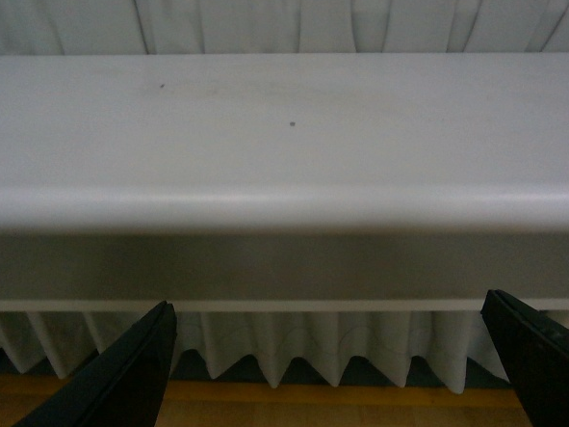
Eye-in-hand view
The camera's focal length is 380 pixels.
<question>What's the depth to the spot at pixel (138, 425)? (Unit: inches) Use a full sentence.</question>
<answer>The range from the camera to the spot at pixel (138, 425) is 3.1in.</answer>
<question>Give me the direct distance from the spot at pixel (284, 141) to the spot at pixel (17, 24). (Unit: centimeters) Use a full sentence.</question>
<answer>distance from the spot at pixel (284, 141) to the spot at pixel (17, 24) is roughly 44.9cm</answer>
